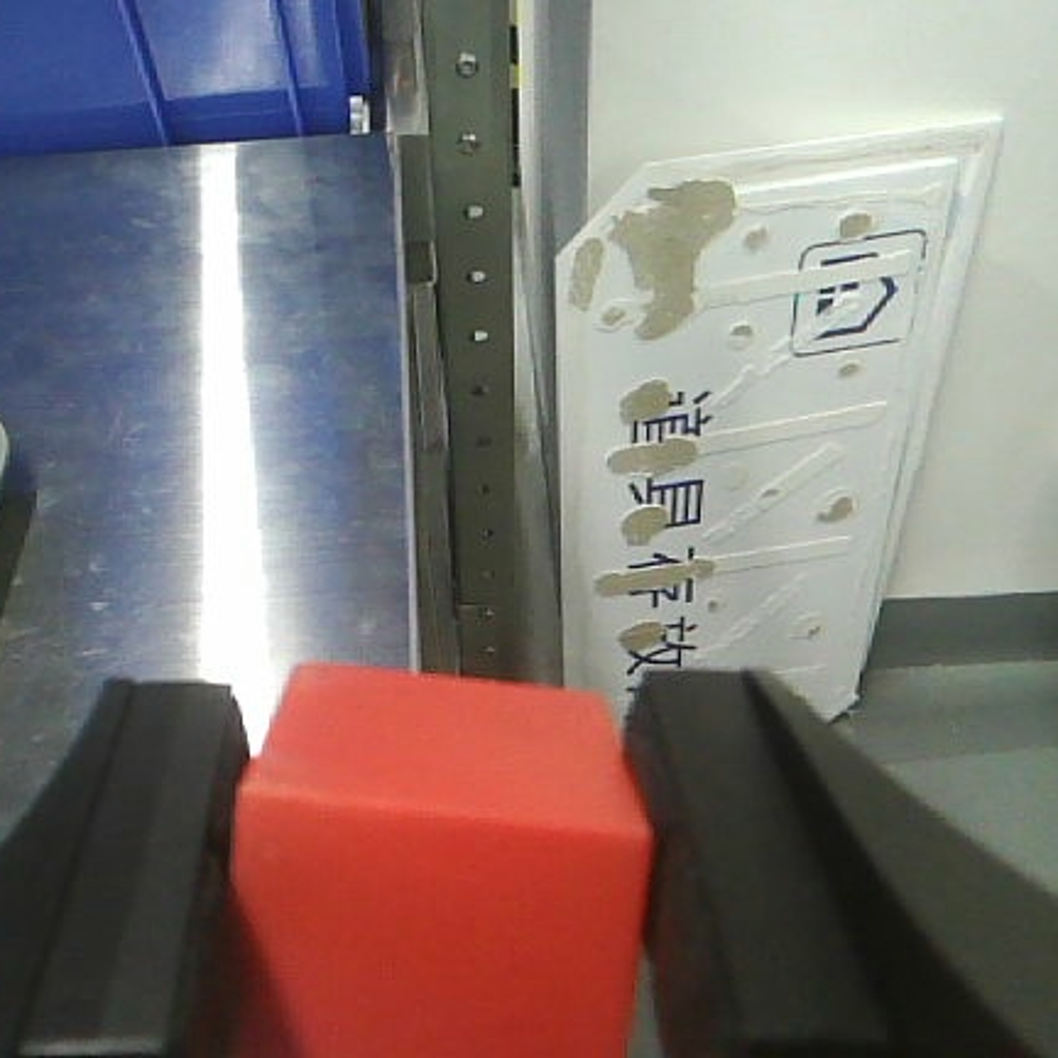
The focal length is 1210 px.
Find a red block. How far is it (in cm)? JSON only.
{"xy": [444, 843], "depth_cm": 9.6}
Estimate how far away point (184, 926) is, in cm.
8.1
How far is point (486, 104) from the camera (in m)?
0.71
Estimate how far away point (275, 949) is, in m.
0.10
